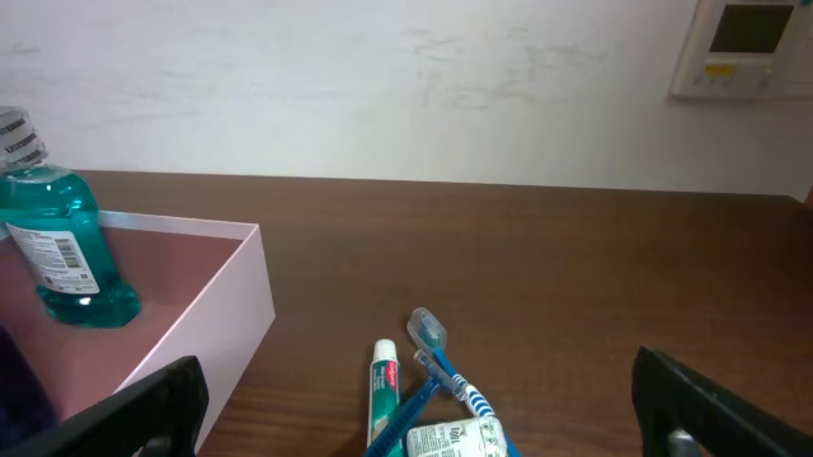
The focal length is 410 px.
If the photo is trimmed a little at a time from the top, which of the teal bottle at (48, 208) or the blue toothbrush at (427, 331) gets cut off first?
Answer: The teal bottle.
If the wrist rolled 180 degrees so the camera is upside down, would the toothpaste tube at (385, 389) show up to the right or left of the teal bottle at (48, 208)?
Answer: Left.
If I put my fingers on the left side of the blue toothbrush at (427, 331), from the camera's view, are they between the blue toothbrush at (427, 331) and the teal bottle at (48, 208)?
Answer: Yes.
